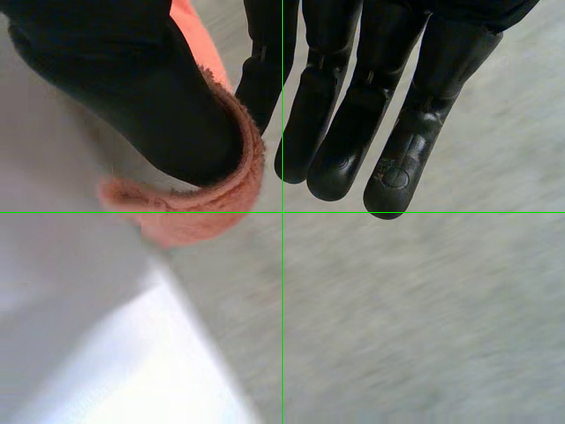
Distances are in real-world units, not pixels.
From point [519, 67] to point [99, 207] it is 68.1 centimeters.
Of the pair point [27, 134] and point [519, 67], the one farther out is point [519, 67].
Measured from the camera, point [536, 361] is 53.7 centimeters away.
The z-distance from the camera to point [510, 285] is 53.9 centimeters.
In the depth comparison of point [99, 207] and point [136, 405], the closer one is point [136, 405].
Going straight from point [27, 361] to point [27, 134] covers 31.0 centimeters.
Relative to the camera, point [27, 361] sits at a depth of 29.3 centimeters.
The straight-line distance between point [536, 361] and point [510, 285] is 12.5 centimeters.
